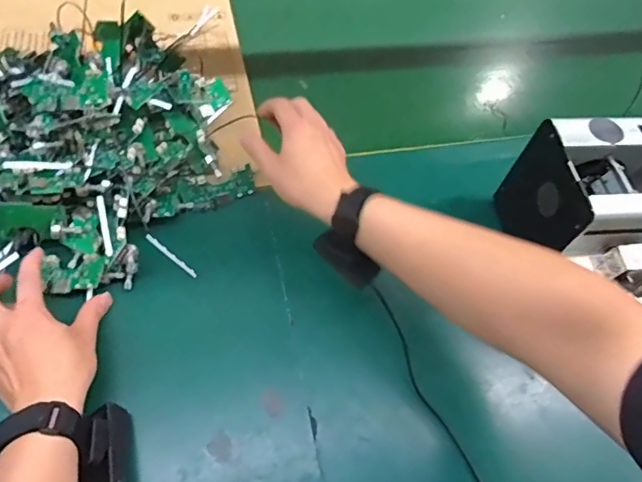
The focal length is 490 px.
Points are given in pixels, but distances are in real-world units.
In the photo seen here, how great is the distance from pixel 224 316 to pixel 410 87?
44.0cm

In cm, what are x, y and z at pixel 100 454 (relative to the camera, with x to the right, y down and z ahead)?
(-17.7, 17.2, 39.2)

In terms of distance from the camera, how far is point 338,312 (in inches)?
20.33

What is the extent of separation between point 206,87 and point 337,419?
17.70 inches

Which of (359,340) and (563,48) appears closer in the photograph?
(359,340)

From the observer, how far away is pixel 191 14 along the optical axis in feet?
2.545

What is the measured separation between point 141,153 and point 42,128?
0.314 ft

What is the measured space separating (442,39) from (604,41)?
0.287 meters

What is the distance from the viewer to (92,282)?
48.7cm

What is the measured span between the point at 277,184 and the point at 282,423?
227 millimetres

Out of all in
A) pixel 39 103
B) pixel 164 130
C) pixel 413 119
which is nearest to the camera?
pixel 39 103

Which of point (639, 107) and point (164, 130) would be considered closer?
point (164, 130)

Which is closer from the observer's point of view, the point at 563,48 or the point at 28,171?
the point at 28,171

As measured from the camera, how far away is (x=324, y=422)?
0.461 m

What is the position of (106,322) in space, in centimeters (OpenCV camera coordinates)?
(-21.5, 8.2, 48.7)

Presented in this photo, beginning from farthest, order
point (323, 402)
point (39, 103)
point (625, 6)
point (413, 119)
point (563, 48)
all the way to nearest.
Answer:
1. point (625, 6)
2. point (563, 48)
3. point (413, 119)
4. point (39, 103)
5. point (323, 402)

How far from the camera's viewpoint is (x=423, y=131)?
2.467ft

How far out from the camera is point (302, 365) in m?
0.486

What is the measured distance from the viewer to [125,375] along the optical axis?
0.465 meters

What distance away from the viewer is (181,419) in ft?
1.477

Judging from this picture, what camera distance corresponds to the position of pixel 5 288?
473 mm

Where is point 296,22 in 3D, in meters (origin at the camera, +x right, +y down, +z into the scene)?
(-0.052, -0.470, 1.052)

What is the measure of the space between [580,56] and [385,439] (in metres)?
0.797
